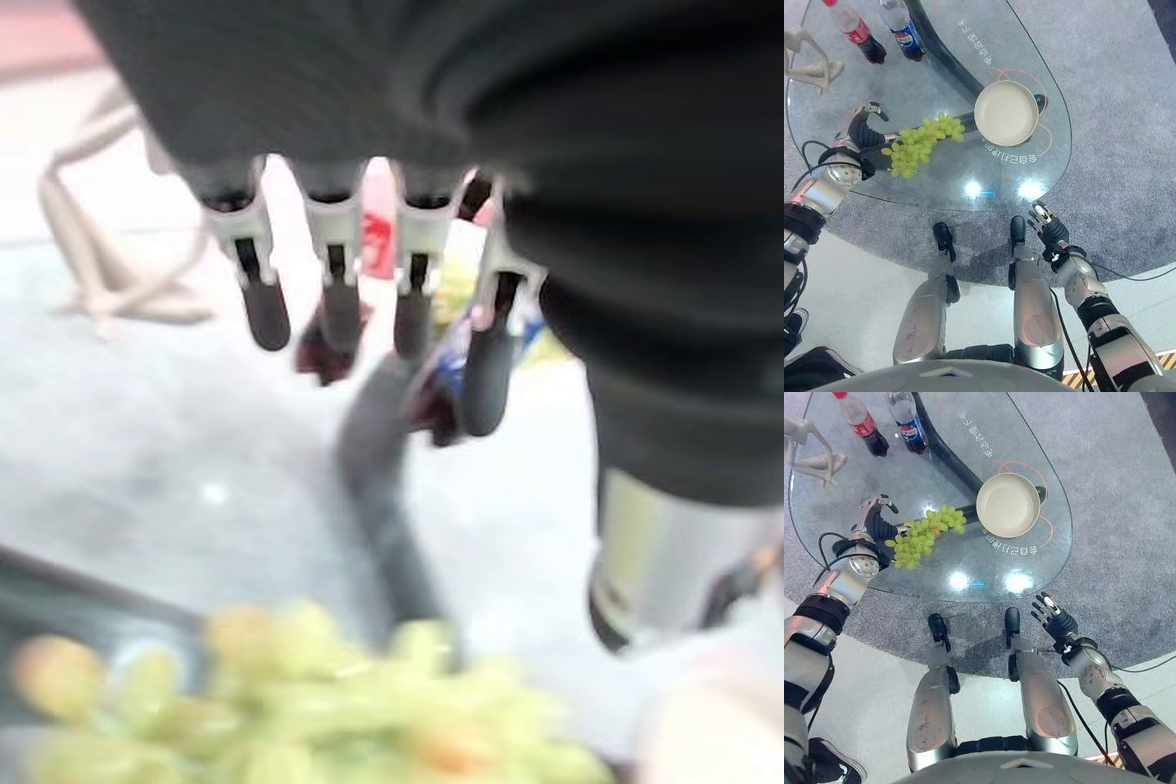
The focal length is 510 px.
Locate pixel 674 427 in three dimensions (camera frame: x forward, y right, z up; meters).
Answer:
(0.068, 0.037, -0.005)

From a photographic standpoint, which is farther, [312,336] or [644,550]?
[312,336]

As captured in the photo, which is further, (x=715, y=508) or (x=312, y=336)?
(x=312, y=336)

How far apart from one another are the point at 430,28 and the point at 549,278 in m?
0.033

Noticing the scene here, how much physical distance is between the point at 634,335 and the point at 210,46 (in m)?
0.061

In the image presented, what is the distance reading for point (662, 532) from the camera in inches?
3.28

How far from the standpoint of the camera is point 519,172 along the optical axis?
2.49 inches

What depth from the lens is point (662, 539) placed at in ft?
0.281

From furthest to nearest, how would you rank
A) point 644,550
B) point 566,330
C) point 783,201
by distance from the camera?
1. point 644,550
2. point 566,330
3. point 783,201

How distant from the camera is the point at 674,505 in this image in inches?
2.99

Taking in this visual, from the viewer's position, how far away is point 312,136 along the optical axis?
0.269ft

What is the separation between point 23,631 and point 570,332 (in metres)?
0.248

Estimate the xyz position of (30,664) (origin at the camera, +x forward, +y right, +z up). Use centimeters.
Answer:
(19.3, -14.2, -10.7)

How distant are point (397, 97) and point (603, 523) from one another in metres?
0.079

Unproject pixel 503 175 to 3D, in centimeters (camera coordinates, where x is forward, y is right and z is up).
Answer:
(6.7, 1.4, 2.7)

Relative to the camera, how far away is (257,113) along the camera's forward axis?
0.249 ft

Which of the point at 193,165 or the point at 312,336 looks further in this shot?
the point at 312,336

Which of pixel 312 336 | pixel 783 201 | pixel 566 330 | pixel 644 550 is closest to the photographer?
pixel 783 201

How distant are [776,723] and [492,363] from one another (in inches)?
12.61

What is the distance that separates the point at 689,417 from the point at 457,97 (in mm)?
48

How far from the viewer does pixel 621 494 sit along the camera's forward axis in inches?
3.35

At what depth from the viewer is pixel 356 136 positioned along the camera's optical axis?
0.082 metres

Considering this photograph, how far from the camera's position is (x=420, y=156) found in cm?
8.6
